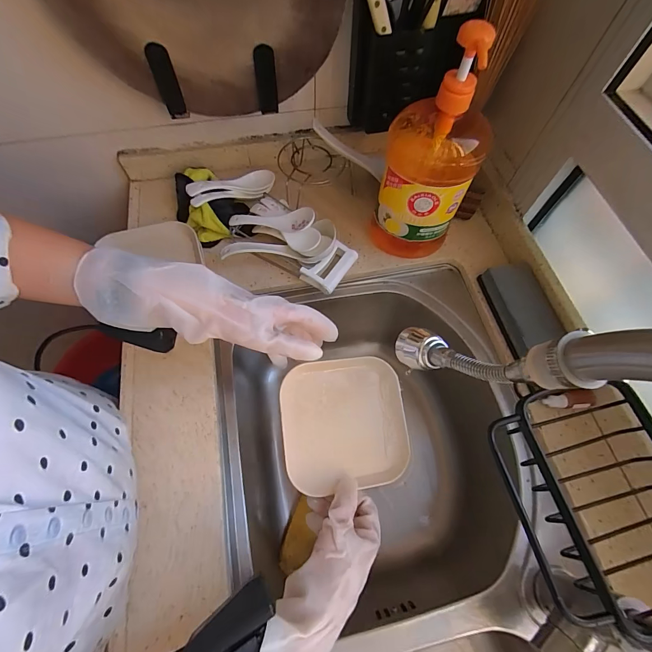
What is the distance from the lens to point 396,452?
1.338 ft

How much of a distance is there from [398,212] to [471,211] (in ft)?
0.52

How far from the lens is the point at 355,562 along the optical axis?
12.40 inches

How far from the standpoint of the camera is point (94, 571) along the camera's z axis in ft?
0.84

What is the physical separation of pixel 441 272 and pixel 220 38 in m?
0.43

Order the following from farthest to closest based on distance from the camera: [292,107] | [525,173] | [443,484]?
[443,484]
[292,107]
[525,173]

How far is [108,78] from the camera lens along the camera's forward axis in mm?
451

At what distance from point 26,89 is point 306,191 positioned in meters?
0.40

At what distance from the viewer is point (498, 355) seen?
476 mm

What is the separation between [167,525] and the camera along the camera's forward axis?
0.36 metres

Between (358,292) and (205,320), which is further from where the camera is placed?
(358,292)

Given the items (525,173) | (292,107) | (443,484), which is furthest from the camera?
(443,484)

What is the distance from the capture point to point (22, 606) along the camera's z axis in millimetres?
181

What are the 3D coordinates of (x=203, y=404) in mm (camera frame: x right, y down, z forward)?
(-153, 99, 422)

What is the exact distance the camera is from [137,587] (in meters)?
0.34

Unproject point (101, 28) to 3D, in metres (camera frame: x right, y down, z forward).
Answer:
(-0.235, -0.312, 0.354)

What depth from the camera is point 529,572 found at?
0.38 metres

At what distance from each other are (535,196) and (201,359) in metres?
0.52

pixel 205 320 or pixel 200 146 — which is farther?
pixel 200 146

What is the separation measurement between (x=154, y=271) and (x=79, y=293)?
0.07m

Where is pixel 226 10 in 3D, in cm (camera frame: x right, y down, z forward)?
(-10.8, -34.1, 36.5)

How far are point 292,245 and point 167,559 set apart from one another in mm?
409

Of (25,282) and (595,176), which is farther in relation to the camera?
(595,176)
